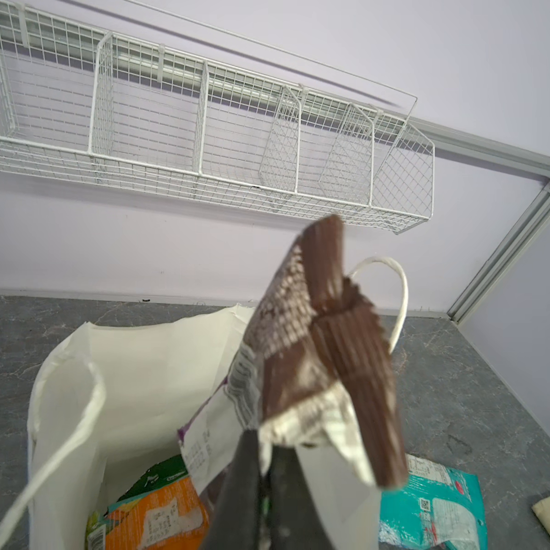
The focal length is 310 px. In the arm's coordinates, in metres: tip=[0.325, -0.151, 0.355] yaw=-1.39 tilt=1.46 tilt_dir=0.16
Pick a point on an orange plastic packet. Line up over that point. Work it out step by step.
Orange plastic packet: at (156, 514)
Going straight down, the gripper lands at: (256, 449)
Offset right in the picture ≈ -0.026 m
Offset up in the picture ≈ 0.071 m (measured parallel to the ground, though from here the point appears below the landing spot)
Picture right, in the arm's axes = (cos(yaw), sin(yaw)) = (cos(-1.39), sin(-1.39)) = (0.180, -0.984)
Picture up, in the arm's axes = (-sin(yaw), cos(yaw)) = (0.984, 0.180)
Move = offset right · picture right + offset up · picture up = -0.026 · (0.180, -0.984) + 0.071 · (0.984, 0.180) = (0.065, 0.038) m
Goal = tip + move = (0.325, -0.151) + (0.065, 0.038) = (0.390, -0.113) m
Length of the move = √(0.065² + 0.038²) = 0.075 m
Already lined up (within 0.02 m)? 0.075 ≥ 0.02, so no
